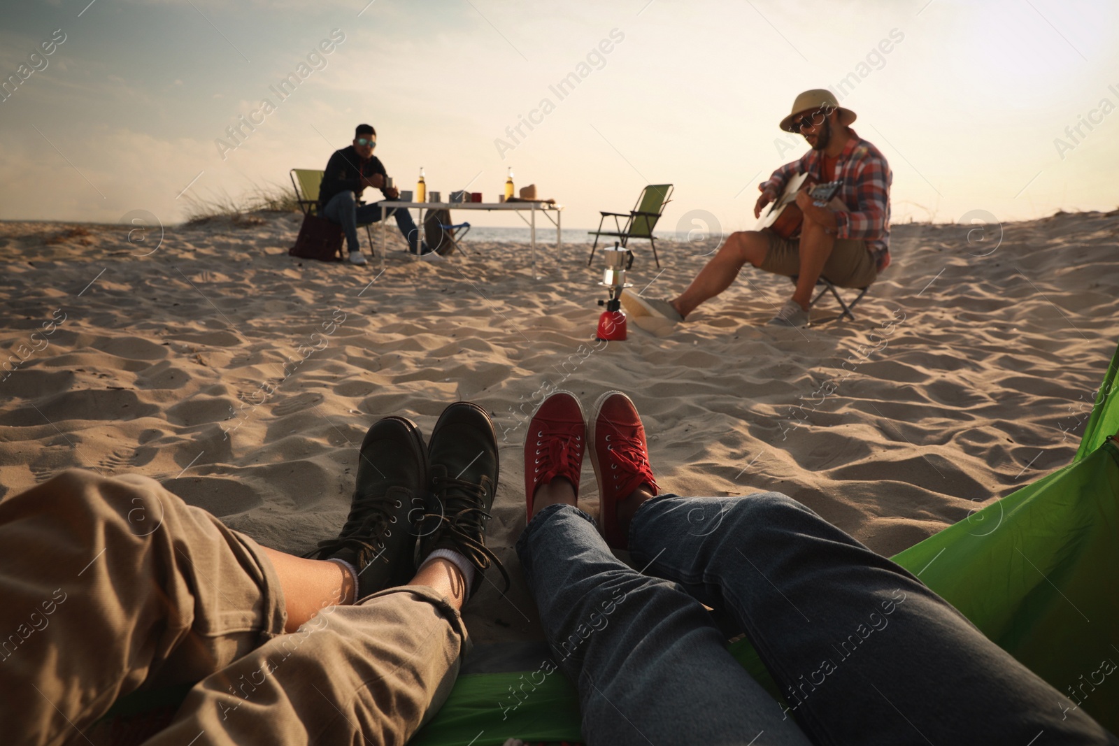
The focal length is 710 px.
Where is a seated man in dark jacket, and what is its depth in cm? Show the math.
Pixel: (350, 189)
Edge pixels: (339, 150), (426, 259)
Apparent size = sqrt((426 - 339)**2 + (259 - 150)**2) = 139 px
True size ~ 91.3 cm
Depth = focal length * true size / apparent size = 710 * 91.3 / 139 = 466.4 cm
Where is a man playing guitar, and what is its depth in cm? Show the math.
Pixel: (820, 228)
Edge pixels: (671, 320), (876, 147)
Apparent size = sqrt((876 - 671)**2 + (320 - 147)**2) = 268 px
True size ~ 111.3 cm
Depth = focal length * true size / apparent size = 710 * 111.3 / 268 = 294.9 cm
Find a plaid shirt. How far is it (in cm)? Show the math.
Pixel: (852, 192)
Edge pixels: (810, 150), (889, 263)
Apparent size = sqrt((889 - 810)**2 + (263 - 150)**2) = 138 px
True size ~ 55.3 cm
Depth = focal length * true size / apparent size = 710 * 55.3 / 138 = 284.5 cm
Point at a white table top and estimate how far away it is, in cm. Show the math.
Pixel: (469, 206)
Edge pixels: (371, 203), (561, 206)
Apparent size = sqrt((561 - 371)**2 + (206 - 203)**2) = 190 px
True size ~ 126.4 cm
Depth = focal length * true size / apparent size = 710 * 126.4 / 190 = 472.3 cm
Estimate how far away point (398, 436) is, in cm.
155.1
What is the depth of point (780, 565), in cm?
103.7
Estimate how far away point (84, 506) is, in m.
0.886
